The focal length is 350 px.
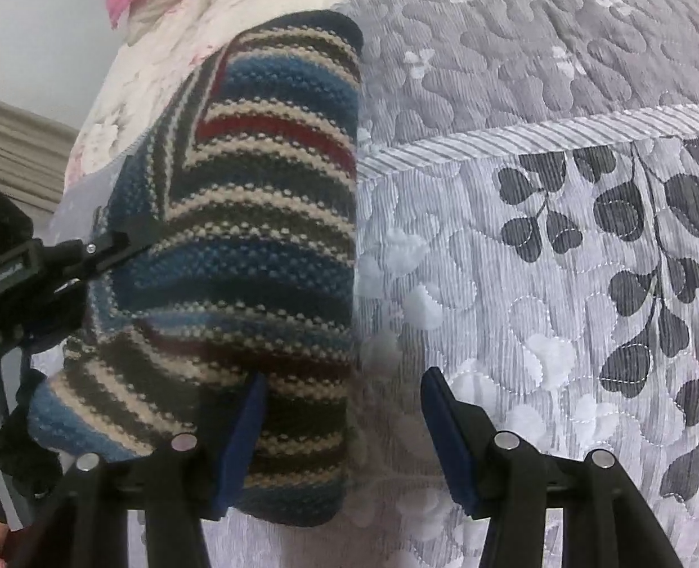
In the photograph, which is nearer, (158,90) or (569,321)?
(569,321)

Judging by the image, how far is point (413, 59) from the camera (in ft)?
0.524

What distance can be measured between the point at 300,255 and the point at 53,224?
67.4cm

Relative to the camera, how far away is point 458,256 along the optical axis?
140 millimetres

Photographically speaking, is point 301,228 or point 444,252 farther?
point 444,252

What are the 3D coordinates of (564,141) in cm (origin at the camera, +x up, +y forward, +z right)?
(6.2, 12.0, 9.4)

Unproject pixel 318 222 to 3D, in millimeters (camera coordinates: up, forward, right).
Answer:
(22, 124, -11)

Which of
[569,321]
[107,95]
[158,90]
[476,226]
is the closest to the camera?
[569,321]

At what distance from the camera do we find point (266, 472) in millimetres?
111

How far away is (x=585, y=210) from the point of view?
0.115 m

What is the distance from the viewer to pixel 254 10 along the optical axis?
272 mm

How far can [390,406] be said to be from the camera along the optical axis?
145mm

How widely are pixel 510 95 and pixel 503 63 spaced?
0.021 meters

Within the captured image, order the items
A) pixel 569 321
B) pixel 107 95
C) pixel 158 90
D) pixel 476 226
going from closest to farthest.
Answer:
pixel 569 321 < pixel 476 226 < pixel 158 90 < pixel 107 95

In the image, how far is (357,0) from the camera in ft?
0.652

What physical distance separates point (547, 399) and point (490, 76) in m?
0.148

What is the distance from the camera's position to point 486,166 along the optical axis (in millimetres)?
138

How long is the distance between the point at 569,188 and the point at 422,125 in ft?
0.251

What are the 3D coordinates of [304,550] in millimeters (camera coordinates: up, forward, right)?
(-147, 148, -24)

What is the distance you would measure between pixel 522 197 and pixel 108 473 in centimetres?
17.1

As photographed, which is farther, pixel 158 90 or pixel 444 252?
pixel 158 90

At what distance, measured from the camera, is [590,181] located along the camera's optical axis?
0.114 m

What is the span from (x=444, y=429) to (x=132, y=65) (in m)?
0.733
